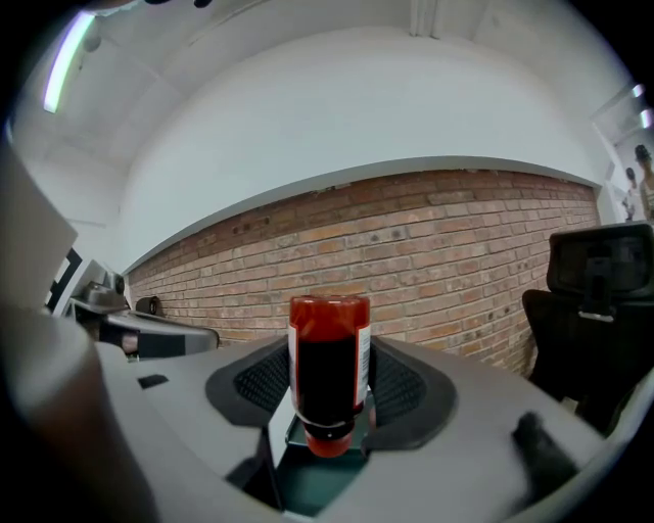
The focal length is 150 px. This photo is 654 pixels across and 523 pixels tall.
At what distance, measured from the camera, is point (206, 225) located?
66.4 centimetres

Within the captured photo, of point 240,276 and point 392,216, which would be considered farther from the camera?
point 240,276

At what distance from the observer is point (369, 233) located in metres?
0.583

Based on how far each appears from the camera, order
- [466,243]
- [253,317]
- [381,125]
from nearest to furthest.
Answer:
[381,125] → [466,243] → [253,317]

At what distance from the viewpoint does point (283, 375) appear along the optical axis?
0.083 meters

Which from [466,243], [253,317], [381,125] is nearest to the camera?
[381,125]

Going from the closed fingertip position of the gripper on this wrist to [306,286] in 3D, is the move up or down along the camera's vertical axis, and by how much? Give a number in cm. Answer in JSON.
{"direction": "down", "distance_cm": 5.1}

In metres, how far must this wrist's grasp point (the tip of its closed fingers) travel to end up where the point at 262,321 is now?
0.680

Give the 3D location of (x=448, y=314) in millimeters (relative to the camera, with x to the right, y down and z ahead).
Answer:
(471, 211, 513)

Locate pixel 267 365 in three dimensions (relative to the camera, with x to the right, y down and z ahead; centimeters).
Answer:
(-3.4, 5.6, 7.0)

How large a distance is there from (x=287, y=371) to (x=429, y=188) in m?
0.732

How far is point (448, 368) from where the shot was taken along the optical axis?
0.155 feet

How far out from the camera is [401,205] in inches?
22.10

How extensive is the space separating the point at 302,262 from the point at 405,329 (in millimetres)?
494

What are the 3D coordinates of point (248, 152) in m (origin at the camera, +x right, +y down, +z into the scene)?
(-0.348, -0.465, 0.534)

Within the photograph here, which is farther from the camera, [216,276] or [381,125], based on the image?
[216,276]

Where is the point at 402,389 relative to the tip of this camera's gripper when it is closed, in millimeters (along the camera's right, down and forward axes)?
(41, 8, -49)

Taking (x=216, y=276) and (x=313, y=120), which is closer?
(x=313, y=120)

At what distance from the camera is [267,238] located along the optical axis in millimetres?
667

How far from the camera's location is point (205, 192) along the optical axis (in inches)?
22.65

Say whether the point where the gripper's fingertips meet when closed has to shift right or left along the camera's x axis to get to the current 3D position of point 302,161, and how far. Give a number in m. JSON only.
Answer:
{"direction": "left", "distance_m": 0.090}

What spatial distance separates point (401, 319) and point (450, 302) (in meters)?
0.213

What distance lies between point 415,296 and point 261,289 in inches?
25.84

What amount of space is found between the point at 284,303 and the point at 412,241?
58.4cm

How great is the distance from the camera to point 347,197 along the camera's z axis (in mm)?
602

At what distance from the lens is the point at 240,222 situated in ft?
2.301

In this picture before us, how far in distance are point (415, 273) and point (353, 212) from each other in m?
0.338
